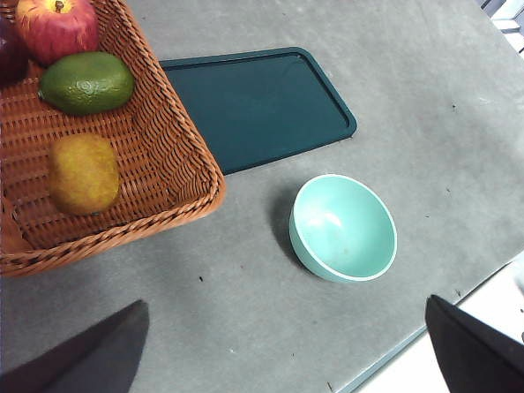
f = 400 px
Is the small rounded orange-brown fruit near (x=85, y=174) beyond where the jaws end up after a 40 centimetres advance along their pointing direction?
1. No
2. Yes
1
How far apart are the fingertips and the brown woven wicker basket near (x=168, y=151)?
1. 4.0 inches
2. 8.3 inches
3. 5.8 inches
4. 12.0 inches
4
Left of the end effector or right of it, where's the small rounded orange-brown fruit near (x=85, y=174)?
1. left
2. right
1
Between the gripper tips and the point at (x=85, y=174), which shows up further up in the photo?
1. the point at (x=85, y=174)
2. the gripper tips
1
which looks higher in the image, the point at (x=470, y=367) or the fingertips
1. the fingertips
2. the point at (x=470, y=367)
1
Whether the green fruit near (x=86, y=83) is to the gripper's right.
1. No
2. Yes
1
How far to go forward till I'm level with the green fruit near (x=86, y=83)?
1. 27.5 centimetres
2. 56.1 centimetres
1
